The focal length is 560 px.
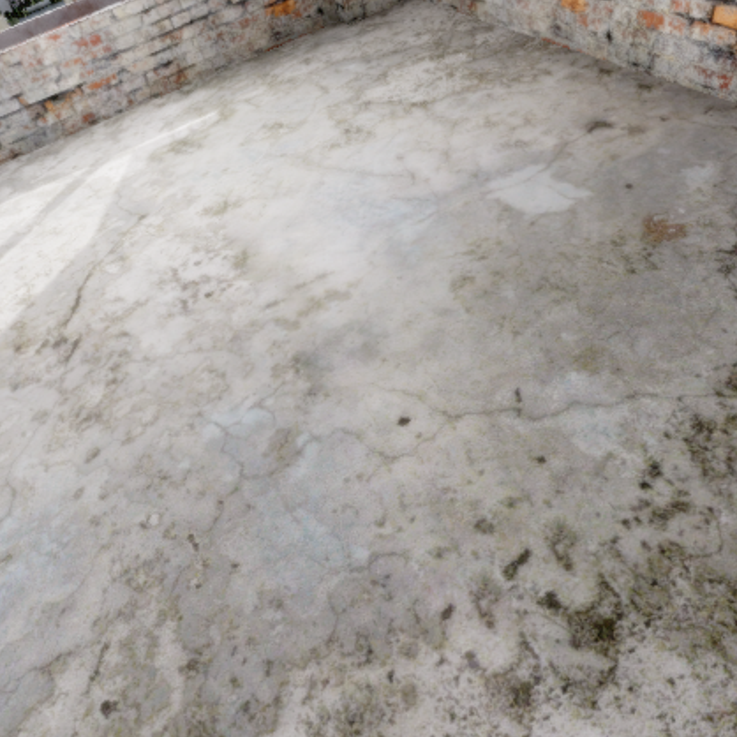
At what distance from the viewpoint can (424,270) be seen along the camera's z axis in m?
2.40

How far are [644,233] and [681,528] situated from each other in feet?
3.99

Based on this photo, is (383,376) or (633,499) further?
(383,376)

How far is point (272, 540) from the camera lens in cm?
171

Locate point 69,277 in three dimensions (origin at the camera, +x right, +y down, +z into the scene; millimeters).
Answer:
(-1629, -494, 2856)

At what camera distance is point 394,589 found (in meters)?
1.57

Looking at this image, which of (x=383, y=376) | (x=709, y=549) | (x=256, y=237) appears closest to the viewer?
(x=709, y=549)

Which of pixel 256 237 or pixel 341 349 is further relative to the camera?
pixel 256 237

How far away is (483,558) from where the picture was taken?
1597 millimetres

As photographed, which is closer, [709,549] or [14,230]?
[709,549]

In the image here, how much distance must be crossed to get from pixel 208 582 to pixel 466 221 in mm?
1824

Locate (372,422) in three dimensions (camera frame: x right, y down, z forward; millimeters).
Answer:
(3, 179, 1938)

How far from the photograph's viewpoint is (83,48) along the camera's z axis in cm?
391

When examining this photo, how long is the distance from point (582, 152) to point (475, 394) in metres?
1.50

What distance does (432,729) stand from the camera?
4.46 feet

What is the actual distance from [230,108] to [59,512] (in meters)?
3.16

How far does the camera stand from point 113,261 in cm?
288

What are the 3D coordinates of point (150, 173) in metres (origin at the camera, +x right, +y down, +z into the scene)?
(-1.43, -1.28, 3.49)

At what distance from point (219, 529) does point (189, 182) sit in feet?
7.72

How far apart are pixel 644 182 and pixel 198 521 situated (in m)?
2.25

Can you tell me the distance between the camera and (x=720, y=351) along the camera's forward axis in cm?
192

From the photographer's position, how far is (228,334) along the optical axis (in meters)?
2.35

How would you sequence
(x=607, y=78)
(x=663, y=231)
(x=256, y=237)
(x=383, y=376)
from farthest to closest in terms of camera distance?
1. (x=607, y=78)
2. (x=256, y=237)
3. (x=663, y=231)
4. (x=383, y=376)
